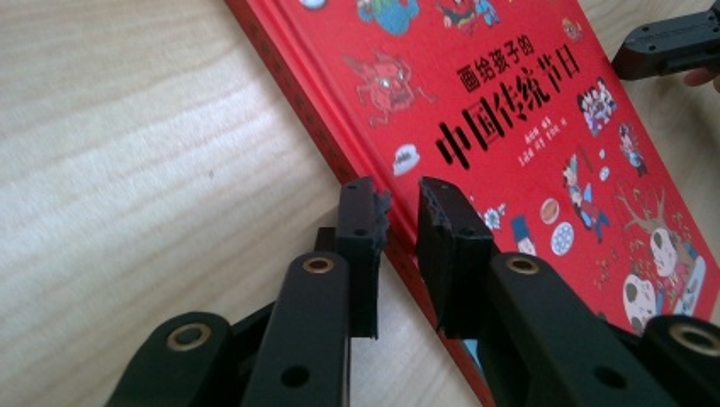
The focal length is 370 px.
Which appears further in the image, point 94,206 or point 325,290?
point 94,206

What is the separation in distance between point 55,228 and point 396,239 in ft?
0.26

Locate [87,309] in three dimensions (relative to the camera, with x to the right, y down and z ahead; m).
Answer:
(-0.059, 0.023, 0.079)

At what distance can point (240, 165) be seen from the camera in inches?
4.00

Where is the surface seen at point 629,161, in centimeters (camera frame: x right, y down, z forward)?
(13.6, -2.1, 18.4)

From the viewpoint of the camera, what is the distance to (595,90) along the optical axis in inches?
7.15

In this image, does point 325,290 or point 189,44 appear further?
point 189,44

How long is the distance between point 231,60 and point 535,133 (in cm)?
11.5

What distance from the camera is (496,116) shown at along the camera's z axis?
134mm

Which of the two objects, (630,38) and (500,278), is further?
(630,38)

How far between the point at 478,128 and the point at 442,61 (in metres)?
0.03

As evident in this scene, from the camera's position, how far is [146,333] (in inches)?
3.29

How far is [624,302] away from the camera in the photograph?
0.16m

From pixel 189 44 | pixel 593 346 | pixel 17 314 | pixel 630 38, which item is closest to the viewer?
pixel 593 346

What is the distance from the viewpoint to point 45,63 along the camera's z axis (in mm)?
85

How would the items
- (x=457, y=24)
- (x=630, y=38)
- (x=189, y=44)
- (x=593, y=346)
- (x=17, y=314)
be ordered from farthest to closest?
(x=630, y=38) → (x=457, y=24) → (x=189, y=44) → (x=17, y=314) → (x=593, y=346)

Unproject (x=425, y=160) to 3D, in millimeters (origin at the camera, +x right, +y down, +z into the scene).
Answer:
(19, -12, 106)

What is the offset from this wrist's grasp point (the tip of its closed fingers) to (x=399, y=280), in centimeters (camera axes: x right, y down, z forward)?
(0.2, 2.2, 0.1)

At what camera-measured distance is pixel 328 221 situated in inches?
4.37

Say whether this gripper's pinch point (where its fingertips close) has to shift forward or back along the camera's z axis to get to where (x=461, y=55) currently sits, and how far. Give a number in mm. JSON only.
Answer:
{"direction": "forward", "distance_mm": 19}

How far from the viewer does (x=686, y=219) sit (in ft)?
0.66

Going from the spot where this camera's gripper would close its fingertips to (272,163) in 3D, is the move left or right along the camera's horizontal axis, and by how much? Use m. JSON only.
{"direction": "left", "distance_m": 0.035}

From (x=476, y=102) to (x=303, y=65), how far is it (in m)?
0.07

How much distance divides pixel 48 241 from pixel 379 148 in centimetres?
7.8

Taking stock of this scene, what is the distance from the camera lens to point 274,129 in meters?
0.11

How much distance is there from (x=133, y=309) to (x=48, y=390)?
0.066 ft

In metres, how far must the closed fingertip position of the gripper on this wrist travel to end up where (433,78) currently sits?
0.04
